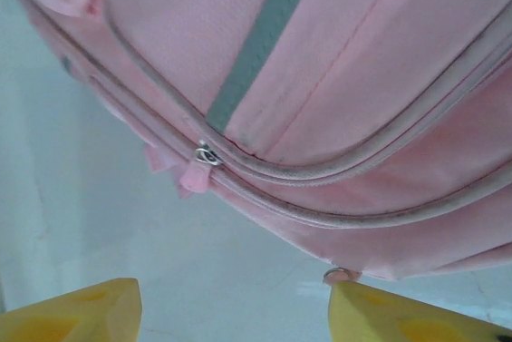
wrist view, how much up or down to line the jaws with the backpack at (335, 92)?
4.2 cm up
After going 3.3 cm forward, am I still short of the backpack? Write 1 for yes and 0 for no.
1
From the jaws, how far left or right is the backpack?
3.4 cm right
